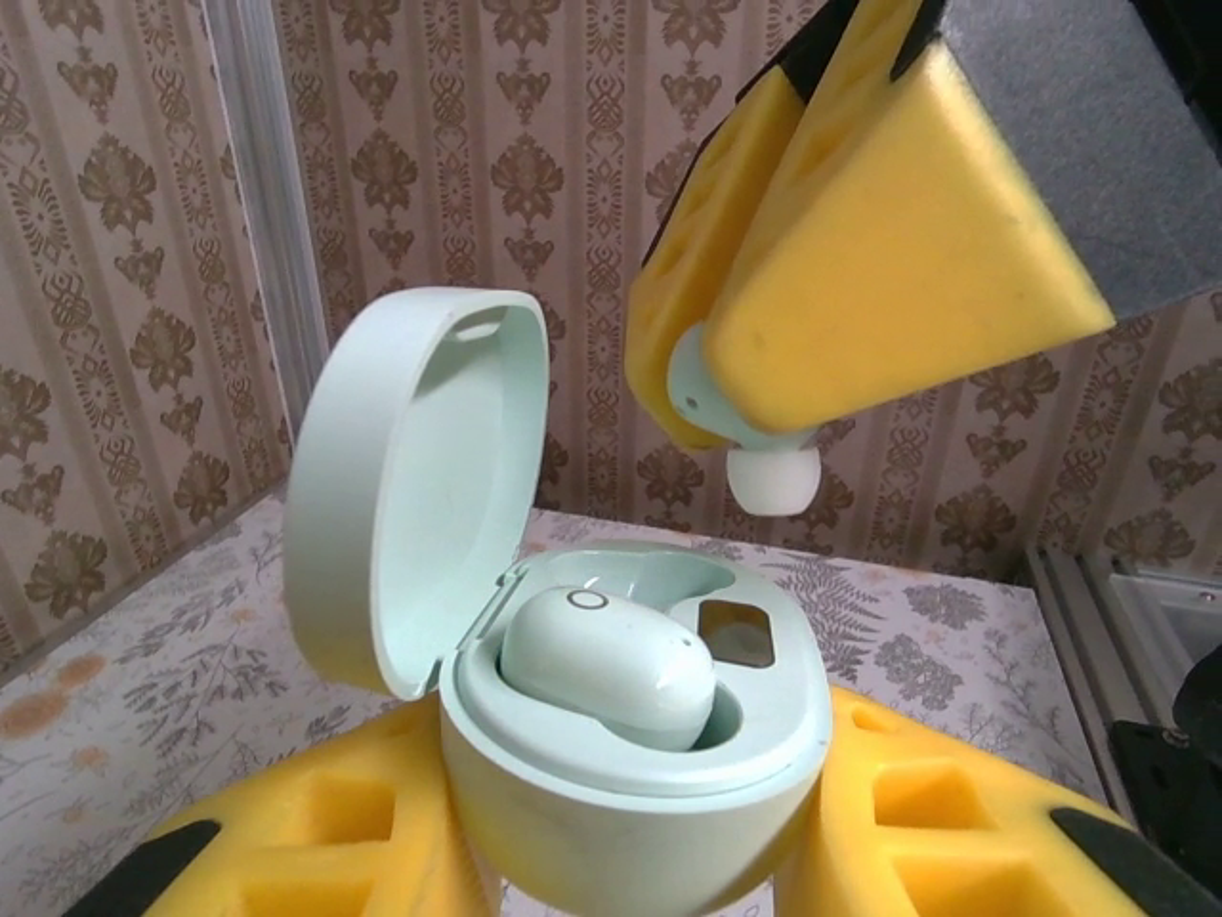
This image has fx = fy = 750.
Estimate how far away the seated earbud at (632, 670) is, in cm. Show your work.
Actual size ≈ 2.2 cm
Endpoints: (514, 618), (711, 705)
Size in the image = √((711 - 514)² + (705 - 618)²) = 215 px
Depth = focal length · actual size / size in the image = 750 · 2.2 / 215 = 7.7 cm
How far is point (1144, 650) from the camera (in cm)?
54.4
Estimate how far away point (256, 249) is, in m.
0.72
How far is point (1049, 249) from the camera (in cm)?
7.5
